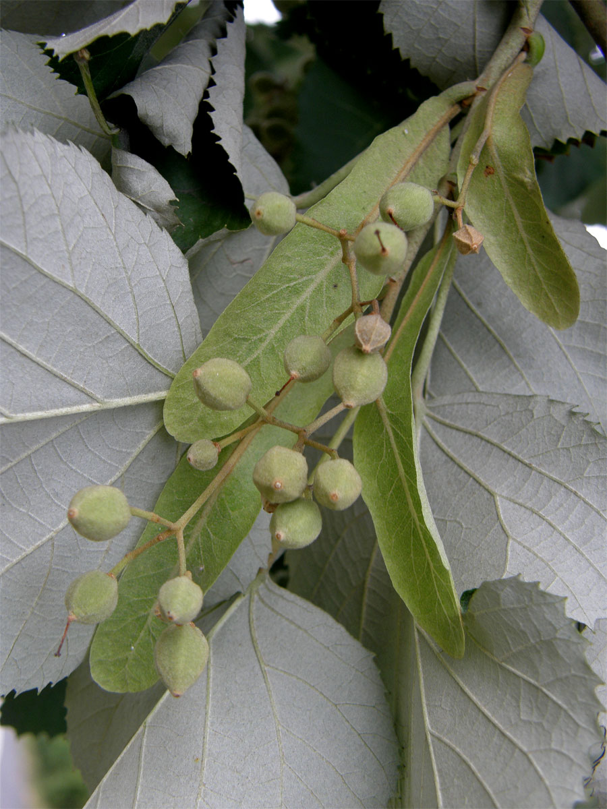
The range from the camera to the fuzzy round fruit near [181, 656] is 5.5 in.
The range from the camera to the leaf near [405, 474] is 5.9 in.
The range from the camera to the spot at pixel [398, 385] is 6.1 in.
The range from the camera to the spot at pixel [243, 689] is 6.7 in.
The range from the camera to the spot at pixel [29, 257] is 5.8 in.
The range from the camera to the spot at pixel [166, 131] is 6.4 in.
